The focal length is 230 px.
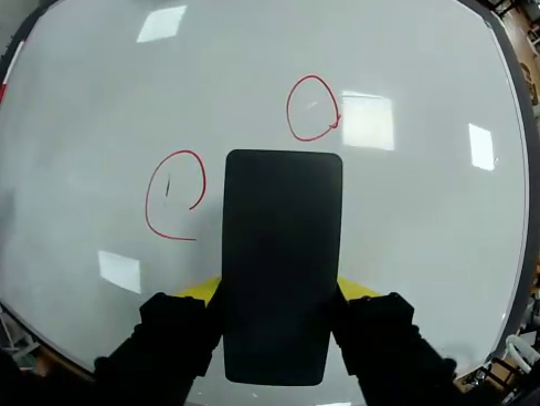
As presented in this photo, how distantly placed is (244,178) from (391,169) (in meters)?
0.138

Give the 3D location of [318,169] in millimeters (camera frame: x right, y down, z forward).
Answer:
(19, -13, 91)

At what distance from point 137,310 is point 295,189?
0.186 metres

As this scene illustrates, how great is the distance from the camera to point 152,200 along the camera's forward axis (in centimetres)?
17.1

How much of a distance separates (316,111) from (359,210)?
0.085 m

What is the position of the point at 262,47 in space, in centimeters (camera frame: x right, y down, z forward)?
(-0.7, -13.6, 17.1)

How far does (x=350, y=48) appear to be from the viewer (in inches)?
6.76

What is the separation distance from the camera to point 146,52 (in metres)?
0.169

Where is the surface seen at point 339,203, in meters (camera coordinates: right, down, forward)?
(0.028, 0.000, 0.091)

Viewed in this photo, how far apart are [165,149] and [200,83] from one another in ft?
0.207

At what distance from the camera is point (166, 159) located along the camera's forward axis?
17.1cm

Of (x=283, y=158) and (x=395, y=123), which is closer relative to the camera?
(x=283, y=158)

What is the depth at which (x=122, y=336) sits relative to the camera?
17.2cm

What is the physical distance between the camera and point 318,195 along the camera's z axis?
0.091 m

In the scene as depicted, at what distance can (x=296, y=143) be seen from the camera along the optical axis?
0.564ft

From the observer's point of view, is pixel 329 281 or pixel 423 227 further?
pixel 423 227

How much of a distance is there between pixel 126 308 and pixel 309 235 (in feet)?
0.628

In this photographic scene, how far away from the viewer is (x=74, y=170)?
16.9 centimetres

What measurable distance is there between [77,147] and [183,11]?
0.177 metres

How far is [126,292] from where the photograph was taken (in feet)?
0.563

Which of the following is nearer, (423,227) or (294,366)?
(294,366)
